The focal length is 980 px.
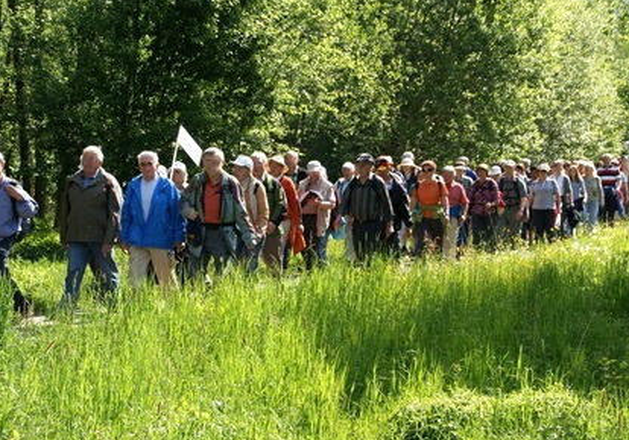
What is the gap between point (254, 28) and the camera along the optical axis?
19205mm

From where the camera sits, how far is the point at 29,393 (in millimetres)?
5679

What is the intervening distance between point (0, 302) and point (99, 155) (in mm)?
3741

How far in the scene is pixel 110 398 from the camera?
19.6ft

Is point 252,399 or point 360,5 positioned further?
point 360,5

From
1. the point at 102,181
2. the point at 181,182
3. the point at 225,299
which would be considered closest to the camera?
the point at 225,299

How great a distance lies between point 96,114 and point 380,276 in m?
9.75

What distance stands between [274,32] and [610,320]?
37.0 feet

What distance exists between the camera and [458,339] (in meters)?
8.53

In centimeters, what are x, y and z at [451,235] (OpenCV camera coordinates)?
(241, 28, 1714)

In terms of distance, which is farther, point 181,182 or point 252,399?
point 181,182

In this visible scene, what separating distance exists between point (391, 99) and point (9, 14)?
39.8ft

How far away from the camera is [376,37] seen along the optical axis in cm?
3093

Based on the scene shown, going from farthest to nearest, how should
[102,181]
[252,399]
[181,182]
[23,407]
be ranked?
[181,182] → [102,181] → [252,399] → [23,407]

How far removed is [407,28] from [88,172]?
2193cm

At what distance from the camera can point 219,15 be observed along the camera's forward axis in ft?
62.1

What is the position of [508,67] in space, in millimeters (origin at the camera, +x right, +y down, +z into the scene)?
(6190, -4880, 31340)

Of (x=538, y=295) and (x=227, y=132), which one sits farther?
(x=227, y=132)

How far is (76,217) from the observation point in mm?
10509

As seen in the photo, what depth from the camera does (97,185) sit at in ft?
34.6

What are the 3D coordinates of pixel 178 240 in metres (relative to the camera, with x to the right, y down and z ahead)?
(-1.52, 0.23, 10.85)

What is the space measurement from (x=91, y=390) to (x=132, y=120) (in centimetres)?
1341

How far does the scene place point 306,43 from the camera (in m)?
24.1
